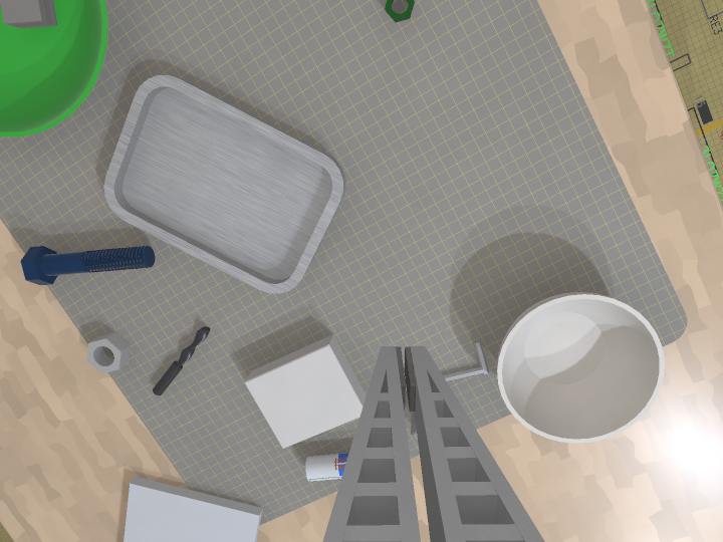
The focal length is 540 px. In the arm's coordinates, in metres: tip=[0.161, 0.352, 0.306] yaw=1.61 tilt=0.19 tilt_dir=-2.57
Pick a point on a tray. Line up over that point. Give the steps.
Tray: at (223, 184)
Where the gripper would land: (412, 219)
Offset right in the picture ~ -0.130 m
Offset up in the picture ~ 0.025 m
Picture right, in the arm's axes = (cos(yaw), sin(yaw)) = (cos(1.61), sin(1.61)) = (-0.039, 0.999)
Picture up, in the arm's axes = (-sin(yaw), cos(yaw)) = (-0.999, -0.039)
Move = offset right * picture right + offset up * picture up = -0.130 * (-0.039, 0.999) + 0.025 * (-0.999, -0.039) = (-0.020, -0.131) m
New position = tip + move = (0.161, 0.352) + (-0.020, -0.131) = (0.141, 0.221) m
Length of the move = sqrt((-0.020)**2 + (-0.131)**2) = 0.133 m
Already lined up (within 0.02 m)? 0.133 >= 0.02, so no
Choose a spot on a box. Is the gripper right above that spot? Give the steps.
Box: at (307, 391)
Where the gripper would land: (412, 219)
Offset right in the picture ~ -0.073 m
Offset up in the picture ~ -0.121 m
Picture right, in the arm's axes = (cos(yaw), sin(yaw)) = (cos(1.61), sin(1.61)) = (-0.039, 0.999)
Picture up, in the arm's axes = (-sin(yaw), cos(yaw)) = (-0.999, -0.039)
Move = offset right * picture right + offset up * picture up = -0.073 * (-0.039, 0.999) + (-0.121) * (-0.999, -0.039) = (0.124, -0.068) m
New position = tip + move = (0.161, 0.352) + (0.124, -0.068) = (0.285, 0.284) m
Length of the move = sqrt(0.124**2 + (-0.068)**2) = 0.141 m
Lined up (within 0.02 m)? 0.141 >= 0.02, so no
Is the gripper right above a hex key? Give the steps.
Hex key: at (471, 371)
Where the gripper would land: (412, 219)
Offset right in the picture ~ 0.044 m
Offset up in the picture ~ -0.109 m
Picture right, in the arm's axes = (cos(yaw), sin(yaw)) = (cos(1.61), sin(1.61)) = (-0.039, 0.999)
Picture up, in the arm's axes = (-sin(yaw), cos(yaw)) = (-0.999, -0.039)
Move = offset right * picture right + offset up * picture up = 0.044 * (-0.039, 0.999) + (-0.109) * (-0.999, -0.039) = (0.107, 0.048) m
New position = tip + move = (0.161, 0.352) + (0.107, 0.048) = (0.268, 0.400) m
Length of the move = sqrt(0.107**2 + 0.048**2) = 0.117 m
Lined up (within 0.02 m)? 0.117 >= 0.02, so no
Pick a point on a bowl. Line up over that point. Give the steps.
Bowl: at (579, 367)
Where the gripper would land: (412, 219)
Offset right in the picture ~ 0.118 m
Offset up in the picture ~ -0.104 m
Picture right, in the arm's axes = (cos(yaw), sin(yaw)) = (cos(1.61), sin(1.61)) = (-0.039, 0.999)
Picture up, in the arm's axes = (-sin(yaw), cos(yaw)) = (-0.999, -0.039)
Move = offset right * picture right + offset up * picture up = 0.118 * (-0.039, 0.999) + (-0.104) * (-0.999, -0.039) = (0.099, 0.122) m
New position = tip + move = (0.161, 0.352) + (0.099, 0.122) = (0.260, 0.474) m
Length of the move = sqrt(0.099**2 + 0.122**2) = 0.157 m
Already lined up (within 0.02 m)? 0.157 >= 0.02, so no
